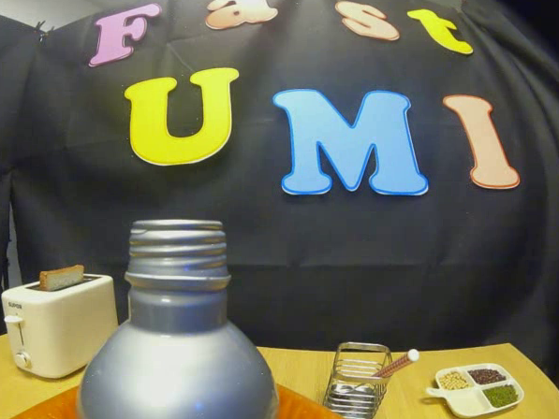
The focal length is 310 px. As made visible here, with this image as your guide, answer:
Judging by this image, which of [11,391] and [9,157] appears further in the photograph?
[9,157]

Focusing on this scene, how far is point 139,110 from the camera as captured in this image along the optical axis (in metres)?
0.706

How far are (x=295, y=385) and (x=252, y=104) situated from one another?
2.135 feet

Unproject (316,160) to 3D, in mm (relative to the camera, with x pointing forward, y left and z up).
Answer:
(650, -82, 120)

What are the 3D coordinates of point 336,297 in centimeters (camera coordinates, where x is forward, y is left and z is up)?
(60.7, -12.6, -19.9)

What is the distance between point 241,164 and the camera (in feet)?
2.168

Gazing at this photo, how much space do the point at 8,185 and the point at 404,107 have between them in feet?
3.950

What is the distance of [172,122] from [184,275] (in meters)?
0.712

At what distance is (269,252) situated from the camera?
628mm

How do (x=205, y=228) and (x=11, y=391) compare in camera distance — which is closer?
(x=205, y=228)

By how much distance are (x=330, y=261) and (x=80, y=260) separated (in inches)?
24.74

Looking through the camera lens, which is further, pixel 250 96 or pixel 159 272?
pixel 250 96

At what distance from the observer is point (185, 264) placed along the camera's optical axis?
74 mm

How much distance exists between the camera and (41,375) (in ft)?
0.938

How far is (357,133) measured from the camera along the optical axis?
2.149ft

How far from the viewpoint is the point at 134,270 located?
0.241 feet

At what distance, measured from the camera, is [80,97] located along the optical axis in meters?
0.741

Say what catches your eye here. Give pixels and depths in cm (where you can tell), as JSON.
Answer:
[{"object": "divided dish", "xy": [477, 390]}, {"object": "wire basket", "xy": [360, 380]}, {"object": "bottle", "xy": [176, 398], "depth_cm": 5.8}, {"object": "white toaster", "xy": [58, 324], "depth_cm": 31.4}]
